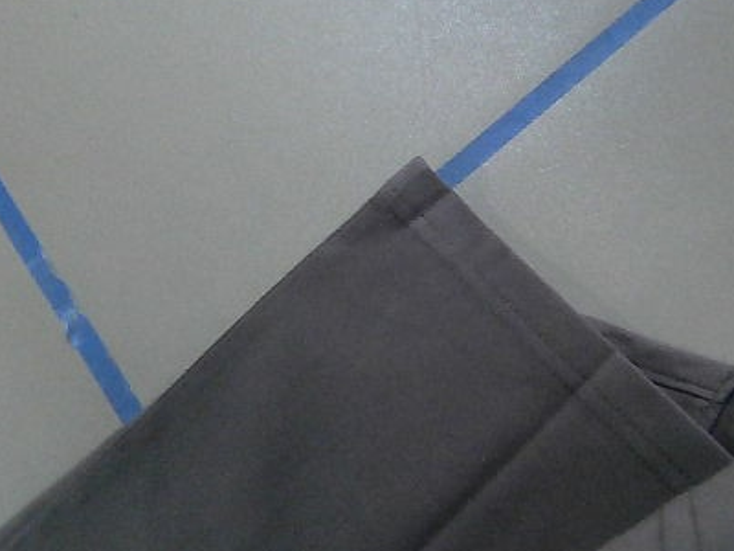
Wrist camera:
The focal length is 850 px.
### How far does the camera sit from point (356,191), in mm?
330 millimeters

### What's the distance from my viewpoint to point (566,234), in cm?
29.7 centimeters

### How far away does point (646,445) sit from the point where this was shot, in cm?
26.7 centimeters

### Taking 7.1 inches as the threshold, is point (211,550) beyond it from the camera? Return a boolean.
True

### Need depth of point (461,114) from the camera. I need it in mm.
325 millimeters

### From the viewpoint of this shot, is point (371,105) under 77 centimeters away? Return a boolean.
True

